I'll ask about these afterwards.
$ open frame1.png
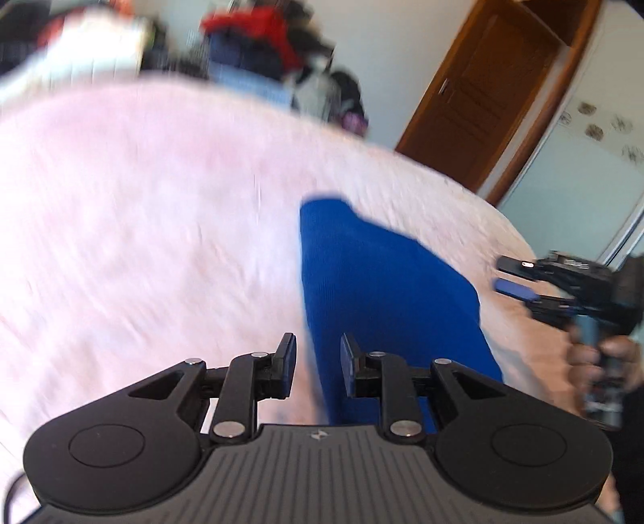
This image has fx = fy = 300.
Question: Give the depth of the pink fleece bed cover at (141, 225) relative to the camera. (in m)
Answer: 0.24 meters

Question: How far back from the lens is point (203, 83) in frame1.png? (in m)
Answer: 0.70 meters

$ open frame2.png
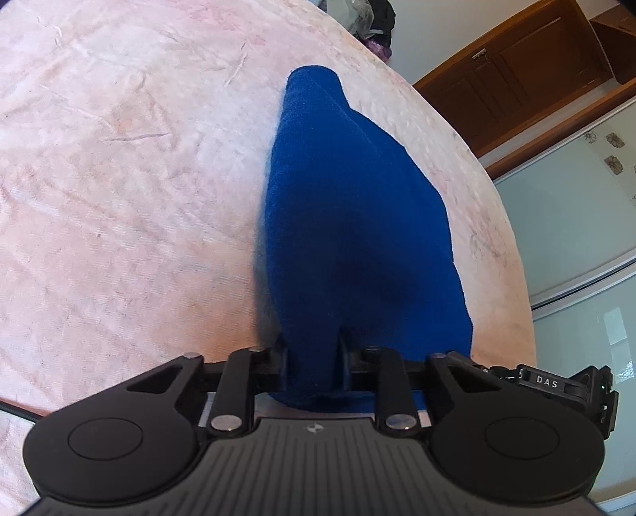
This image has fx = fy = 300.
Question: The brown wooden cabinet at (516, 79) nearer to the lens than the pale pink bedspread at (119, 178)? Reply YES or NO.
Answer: NO

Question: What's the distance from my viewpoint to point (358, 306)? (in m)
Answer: 0.16 meters

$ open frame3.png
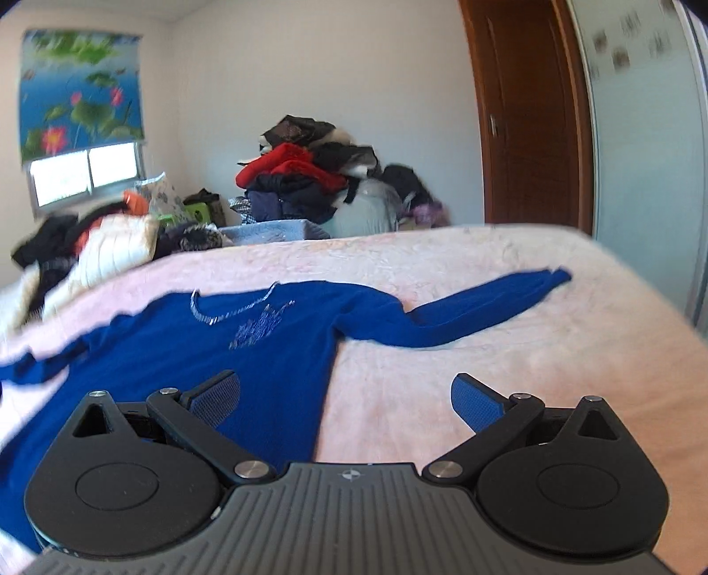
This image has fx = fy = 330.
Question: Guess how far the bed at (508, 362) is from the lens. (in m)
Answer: 0.32 meters

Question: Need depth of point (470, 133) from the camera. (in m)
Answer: 2.11 meters

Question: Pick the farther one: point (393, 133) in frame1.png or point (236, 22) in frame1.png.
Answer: Point (393, 133) in frame1.png

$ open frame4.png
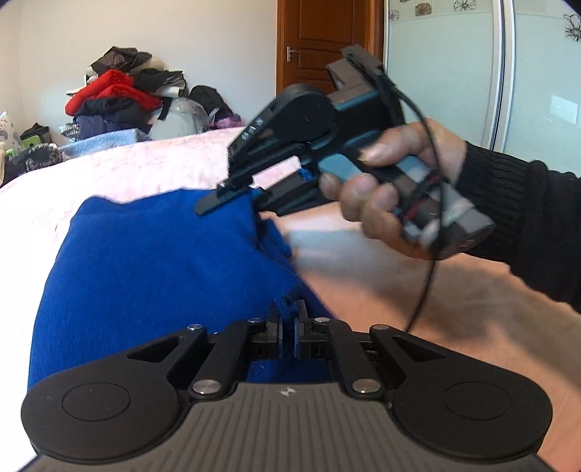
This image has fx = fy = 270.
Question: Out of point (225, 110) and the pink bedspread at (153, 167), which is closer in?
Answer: The pink bedspread at (153, 167)

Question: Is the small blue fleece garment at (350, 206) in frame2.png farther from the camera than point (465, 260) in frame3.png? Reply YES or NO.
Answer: NO

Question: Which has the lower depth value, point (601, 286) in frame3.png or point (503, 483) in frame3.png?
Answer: Point (503, 483) in frame3.png

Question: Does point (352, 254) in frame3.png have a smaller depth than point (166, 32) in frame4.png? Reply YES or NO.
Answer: YES

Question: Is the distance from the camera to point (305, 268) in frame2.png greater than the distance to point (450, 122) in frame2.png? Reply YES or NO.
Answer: NO

